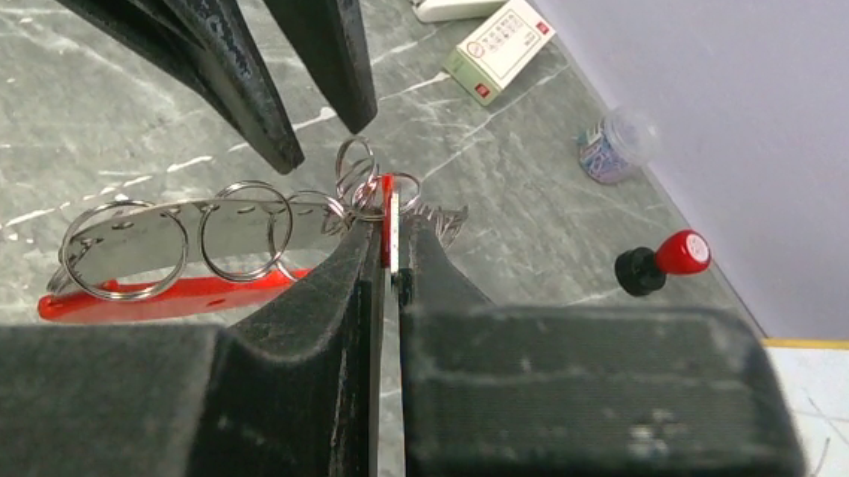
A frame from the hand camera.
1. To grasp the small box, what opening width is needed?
2.1 inches.
